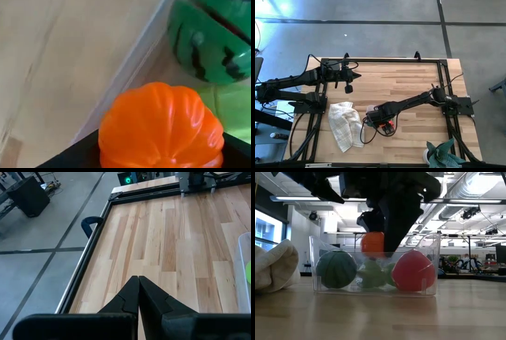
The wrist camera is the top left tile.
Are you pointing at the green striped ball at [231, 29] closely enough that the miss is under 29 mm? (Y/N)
N
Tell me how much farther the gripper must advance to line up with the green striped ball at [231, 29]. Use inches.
0.3 in
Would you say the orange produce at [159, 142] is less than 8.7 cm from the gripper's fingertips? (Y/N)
Y
